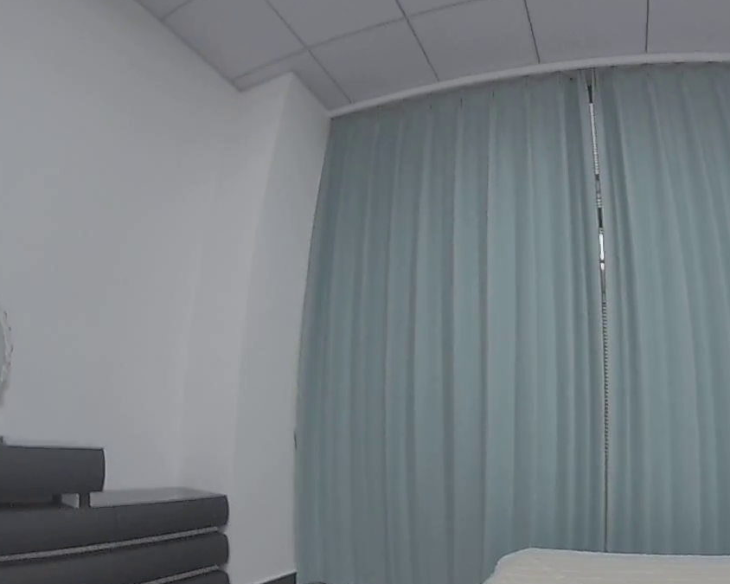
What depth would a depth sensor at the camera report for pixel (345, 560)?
2.05 meters.
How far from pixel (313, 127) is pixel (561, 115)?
1.50 meters.
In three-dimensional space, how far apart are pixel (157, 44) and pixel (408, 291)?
1.93 meters.
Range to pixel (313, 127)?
2.91 meters.
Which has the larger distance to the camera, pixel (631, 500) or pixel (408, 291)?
Pixel (408, 291).
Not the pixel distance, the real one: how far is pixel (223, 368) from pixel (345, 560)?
1.14 meters.
